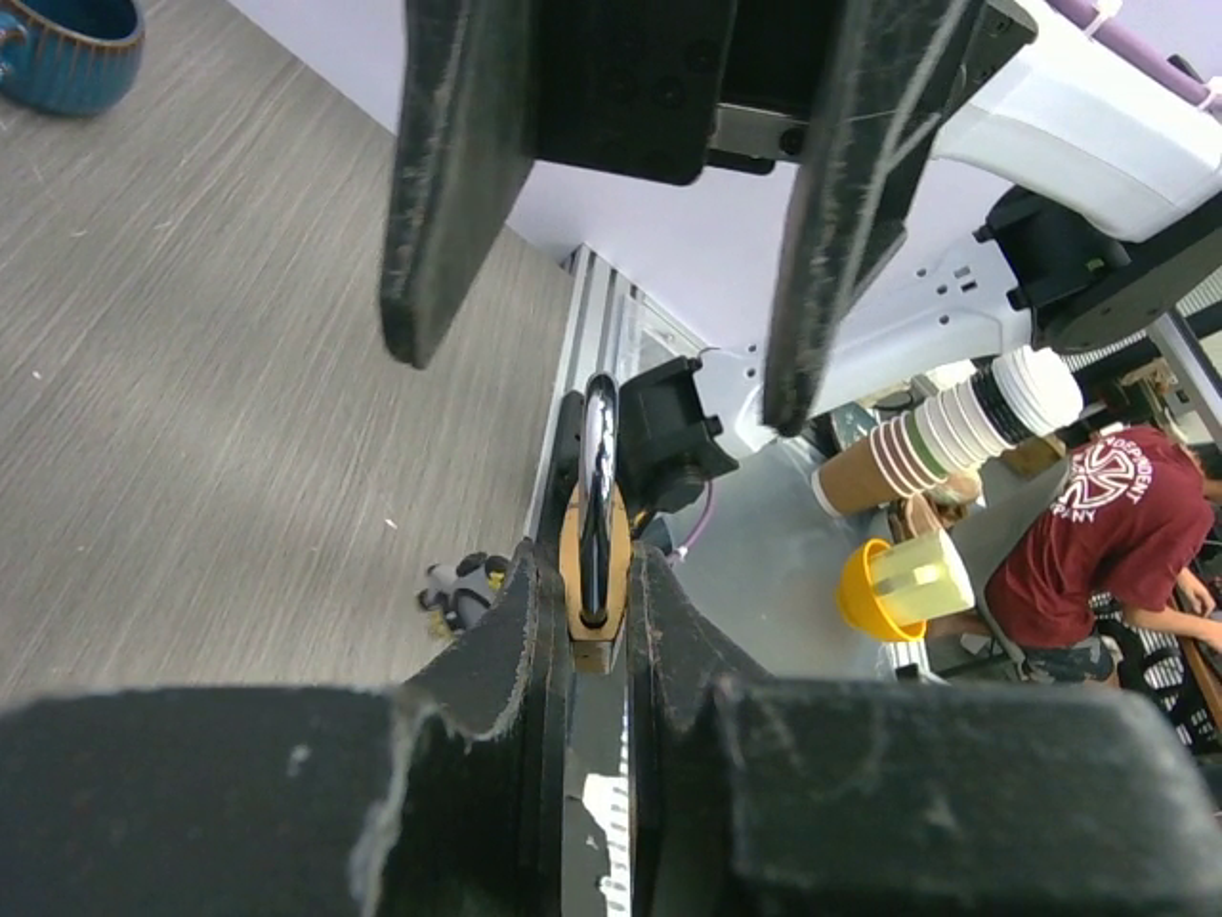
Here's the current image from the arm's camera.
If you stretched a string from the red garment at (1131, 520) straight to the blue mug at (69, 52), how long would it be?
Answer:
2.48 m
How long is it, the red garment?
Answer:
0.72 m
